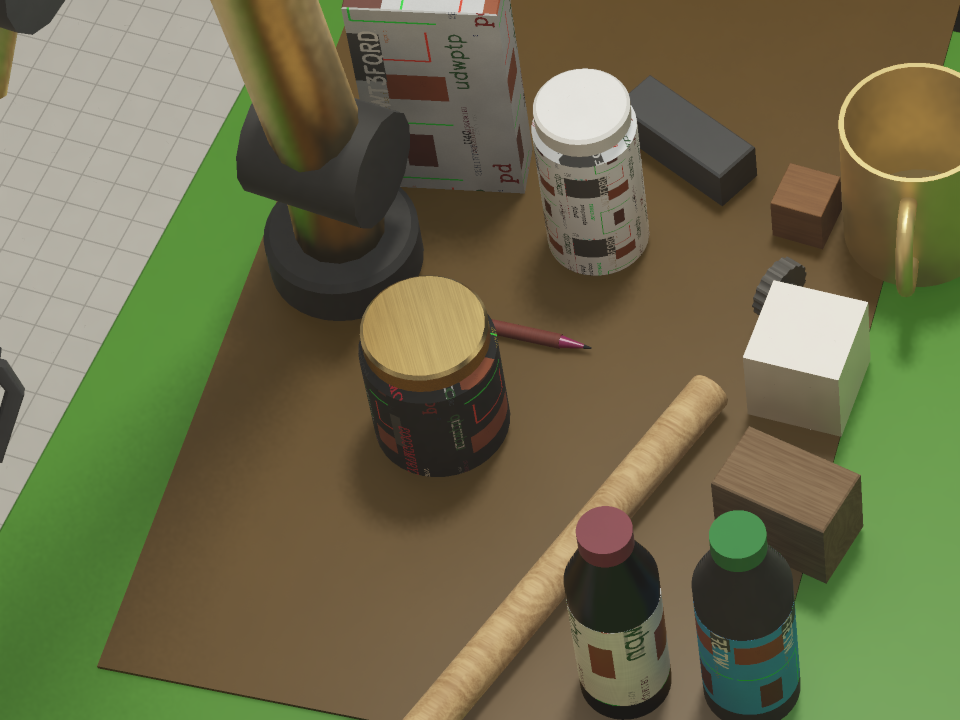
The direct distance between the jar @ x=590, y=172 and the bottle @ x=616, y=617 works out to 30 cm.
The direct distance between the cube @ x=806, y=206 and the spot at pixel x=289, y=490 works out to 35 cm.
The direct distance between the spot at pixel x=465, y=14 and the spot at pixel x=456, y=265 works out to 18 cm.
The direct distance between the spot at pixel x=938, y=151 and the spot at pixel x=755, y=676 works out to 39 cm.
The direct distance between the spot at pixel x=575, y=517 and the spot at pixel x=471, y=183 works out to 26 cm.
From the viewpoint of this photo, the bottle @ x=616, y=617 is 210 cm away.
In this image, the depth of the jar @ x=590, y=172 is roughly 228 cm.
